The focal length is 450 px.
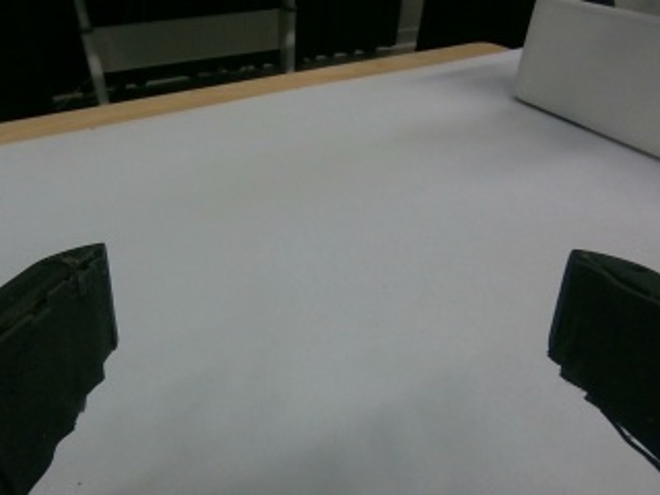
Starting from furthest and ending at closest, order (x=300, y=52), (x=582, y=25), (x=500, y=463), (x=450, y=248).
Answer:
(x=300, y=52) > (x=582, y=25) > (x=450, y=248) > (x=500, y=463)

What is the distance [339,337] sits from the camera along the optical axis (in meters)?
0.211

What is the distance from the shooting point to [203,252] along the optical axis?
24.9 centimetres

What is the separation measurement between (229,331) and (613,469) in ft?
0.529

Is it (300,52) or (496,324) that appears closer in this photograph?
(496,324)

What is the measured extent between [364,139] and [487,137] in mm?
108

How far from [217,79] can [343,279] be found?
214.0cm

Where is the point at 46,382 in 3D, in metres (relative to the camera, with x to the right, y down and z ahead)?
(-0.043, 0.021, 0.065)

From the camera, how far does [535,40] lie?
42.5 cm

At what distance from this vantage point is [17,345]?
2.30 inches

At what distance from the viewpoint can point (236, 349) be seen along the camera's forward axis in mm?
200

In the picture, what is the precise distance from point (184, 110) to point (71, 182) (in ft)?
0.574

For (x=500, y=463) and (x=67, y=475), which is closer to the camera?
(x=67, y=475)

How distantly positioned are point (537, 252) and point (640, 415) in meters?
0.211

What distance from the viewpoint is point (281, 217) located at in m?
0.281

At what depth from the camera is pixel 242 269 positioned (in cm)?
24.1

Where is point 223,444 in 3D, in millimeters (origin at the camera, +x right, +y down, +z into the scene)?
(-40, 74, 165)

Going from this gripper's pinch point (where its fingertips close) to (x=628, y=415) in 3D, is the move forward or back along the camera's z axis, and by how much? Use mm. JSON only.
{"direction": "back", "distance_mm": 35}

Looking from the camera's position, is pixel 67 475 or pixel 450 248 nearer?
pixel 67 475

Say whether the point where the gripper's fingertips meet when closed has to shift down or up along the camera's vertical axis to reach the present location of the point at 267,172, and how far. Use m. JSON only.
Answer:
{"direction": "up", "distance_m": 0.062}

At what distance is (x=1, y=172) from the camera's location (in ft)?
0.971

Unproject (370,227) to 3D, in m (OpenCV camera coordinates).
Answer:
(0.024, -0.012, 0.280)

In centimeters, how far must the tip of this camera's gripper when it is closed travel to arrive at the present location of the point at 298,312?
11.1

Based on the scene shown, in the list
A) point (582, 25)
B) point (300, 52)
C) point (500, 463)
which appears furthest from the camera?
point (300, 52)

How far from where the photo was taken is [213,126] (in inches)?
14.77

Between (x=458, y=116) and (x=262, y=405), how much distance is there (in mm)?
341

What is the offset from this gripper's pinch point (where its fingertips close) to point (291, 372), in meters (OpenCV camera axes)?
(-0.016, 0.046, 0.080)
